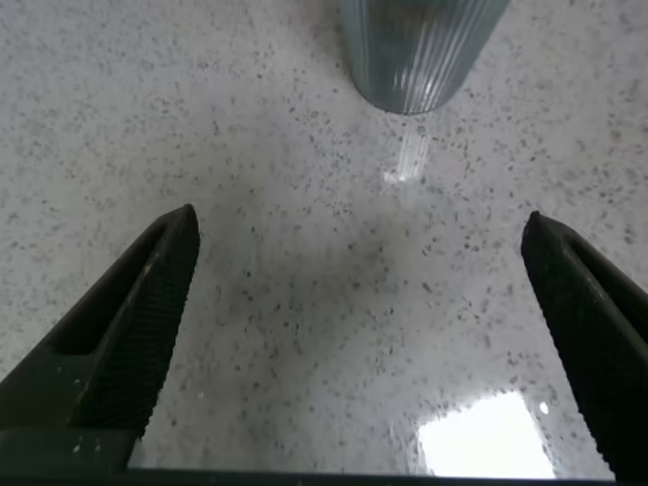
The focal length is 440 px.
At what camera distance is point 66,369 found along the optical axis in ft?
0.23

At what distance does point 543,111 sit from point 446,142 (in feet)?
0.19

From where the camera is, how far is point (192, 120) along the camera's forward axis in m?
0.27

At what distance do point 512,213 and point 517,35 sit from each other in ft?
0.36

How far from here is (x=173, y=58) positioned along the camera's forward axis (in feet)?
0.90

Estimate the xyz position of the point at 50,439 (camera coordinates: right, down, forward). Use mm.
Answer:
(-38, 27, 60)

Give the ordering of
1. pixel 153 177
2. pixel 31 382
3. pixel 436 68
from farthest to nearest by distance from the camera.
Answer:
pixel 153 177, pixel 436 68, pixel 31 382

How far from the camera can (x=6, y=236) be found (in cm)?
25.9

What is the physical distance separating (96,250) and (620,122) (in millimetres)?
309

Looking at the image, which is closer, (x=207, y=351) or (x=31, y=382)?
(x=31, y=382)

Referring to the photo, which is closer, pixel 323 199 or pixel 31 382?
pixel 31 382

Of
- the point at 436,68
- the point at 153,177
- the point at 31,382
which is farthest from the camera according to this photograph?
the point at 153,177

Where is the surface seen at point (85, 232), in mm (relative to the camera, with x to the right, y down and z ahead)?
(-141, -6, 256)

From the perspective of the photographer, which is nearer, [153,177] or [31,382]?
[31,382]

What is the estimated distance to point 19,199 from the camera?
0.861 ft

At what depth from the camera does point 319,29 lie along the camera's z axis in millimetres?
269

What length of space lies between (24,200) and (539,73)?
316 mm

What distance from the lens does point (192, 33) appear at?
277mm

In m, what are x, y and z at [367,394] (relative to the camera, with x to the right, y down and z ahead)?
(0.023, 0.080, 0.229)

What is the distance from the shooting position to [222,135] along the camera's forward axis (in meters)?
0.26

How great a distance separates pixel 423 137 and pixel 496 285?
92 mm

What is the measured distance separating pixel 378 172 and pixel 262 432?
0.15m

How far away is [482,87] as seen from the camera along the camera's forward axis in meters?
0.25
